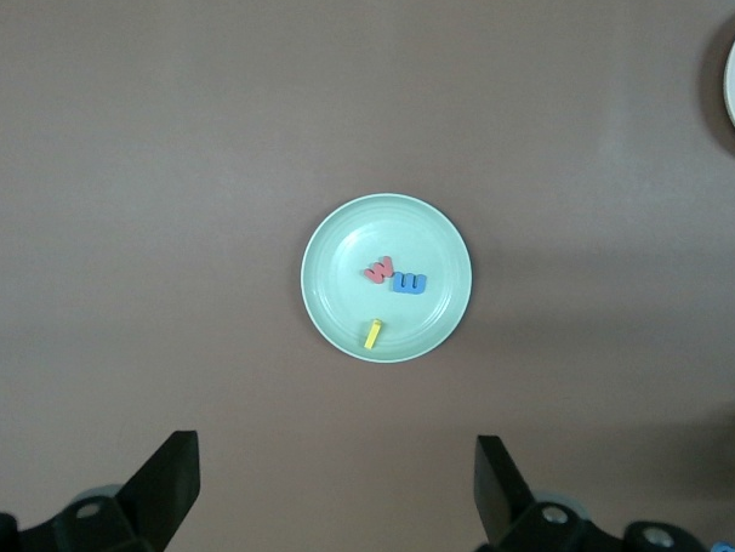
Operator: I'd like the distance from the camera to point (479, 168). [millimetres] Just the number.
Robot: 560
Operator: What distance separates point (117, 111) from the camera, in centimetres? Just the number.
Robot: 55.8
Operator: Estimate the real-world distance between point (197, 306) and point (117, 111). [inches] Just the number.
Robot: 9.9
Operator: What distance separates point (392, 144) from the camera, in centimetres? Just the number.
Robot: 55.8
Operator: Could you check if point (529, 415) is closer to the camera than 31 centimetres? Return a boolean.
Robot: False
